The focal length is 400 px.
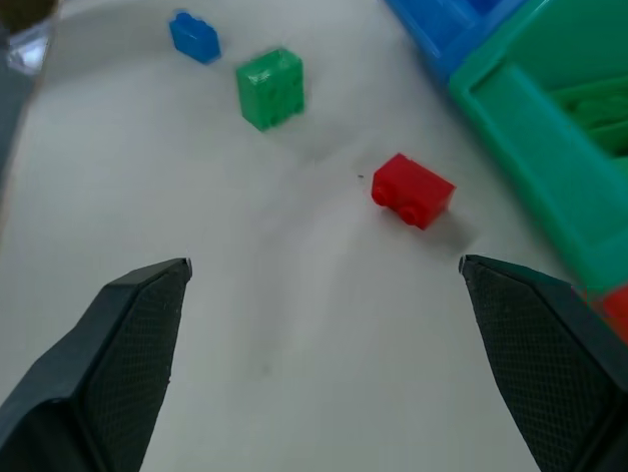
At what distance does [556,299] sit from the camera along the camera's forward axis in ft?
0.235

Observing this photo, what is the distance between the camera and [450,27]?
0.679 ft

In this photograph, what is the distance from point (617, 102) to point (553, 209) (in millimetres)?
88

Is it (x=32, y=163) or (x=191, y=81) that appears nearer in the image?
(x=32, y=163)

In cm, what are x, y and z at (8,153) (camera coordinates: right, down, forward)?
(-16.8, -4.5, 21.4)

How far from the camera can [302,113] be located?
23.9 cm

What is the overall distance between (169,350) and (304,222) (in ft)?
0.378

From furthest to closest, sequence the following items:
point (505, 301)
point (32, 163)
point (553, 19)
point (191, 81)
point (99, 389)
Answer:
point (191, 81) → point (32, 163) → point (553, 19) → point (505, 301) → point (99, 389)

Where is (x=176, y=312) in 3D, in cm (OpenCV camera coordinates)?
(-3.1, 1.7, 9.0)

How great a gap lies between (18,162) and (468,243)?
236 mm

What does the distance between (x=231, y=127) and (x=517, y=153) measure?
154 mm

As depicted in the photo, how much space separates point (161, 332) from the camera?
0.080m

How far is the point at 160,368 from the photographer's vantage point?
7.8cm

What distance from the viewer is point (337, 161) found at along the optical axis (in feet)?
0.709

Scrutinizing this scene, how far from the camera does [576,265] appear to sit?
14.5 centimetres

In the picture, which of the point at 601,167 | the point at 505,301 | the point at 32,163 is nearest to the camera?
the point at 505,301

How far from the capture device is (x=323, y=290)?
0.170 meters

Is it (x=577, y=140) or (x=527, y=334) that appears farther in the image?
(x=577, y=140)

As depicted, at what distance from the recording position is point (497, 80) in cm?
17.9

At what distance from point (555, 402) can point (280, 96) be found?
191mm

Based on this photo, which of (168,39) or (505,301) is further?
(168,39)

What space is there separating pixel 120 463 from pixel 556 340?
0.244 feet

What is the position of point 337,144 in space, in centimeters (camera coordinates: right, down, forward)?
(1.3, -5.1, 22.4)
